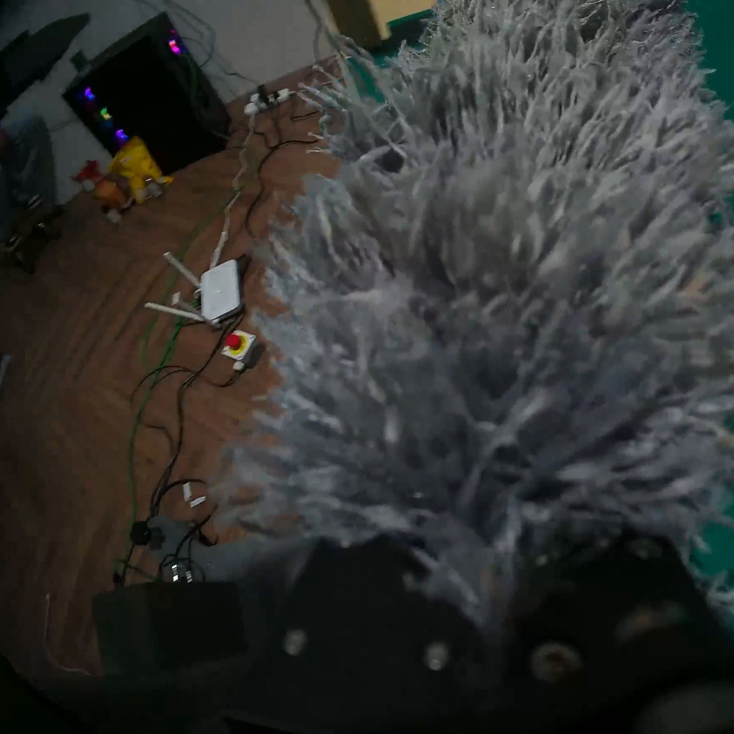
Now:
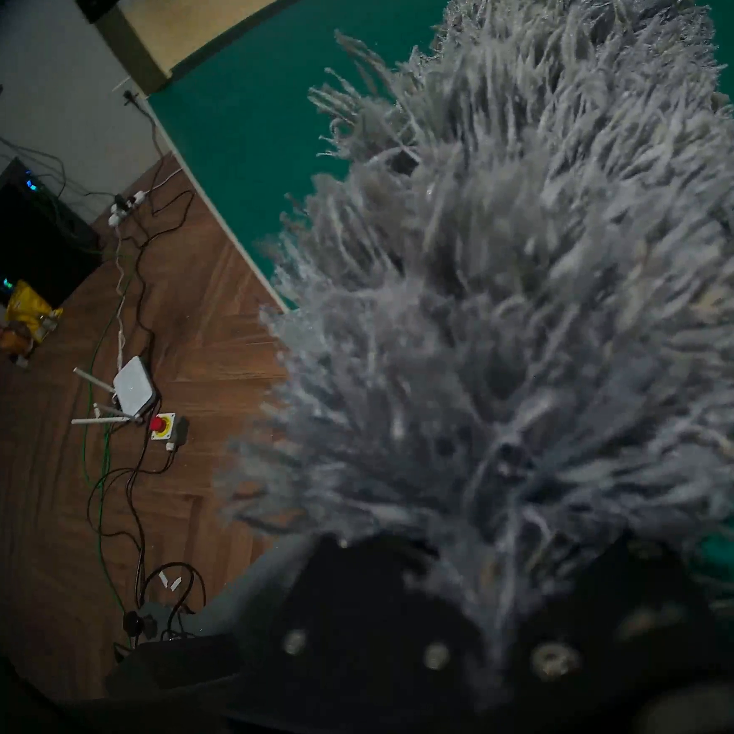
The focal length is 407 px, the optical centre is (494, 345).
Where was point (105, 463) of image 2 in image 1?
[167, 353]
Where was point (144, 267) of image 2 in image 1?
[267, 170]
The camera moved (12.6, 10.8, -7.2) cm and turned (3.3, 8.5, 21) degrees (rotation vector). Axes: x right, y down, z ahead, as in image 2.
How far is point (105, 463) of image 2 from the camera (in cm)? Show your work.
Same point in image 1: (167, 353)
Lens distortion: too large to triangulate
Estimated depth ≈ 103.4 cm
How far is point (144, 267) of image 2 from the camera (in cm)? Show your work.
Same point in image 1: (267, 170)
Lens distortion: too large to triangulate
Estimated depth ≈ 139.9 cm
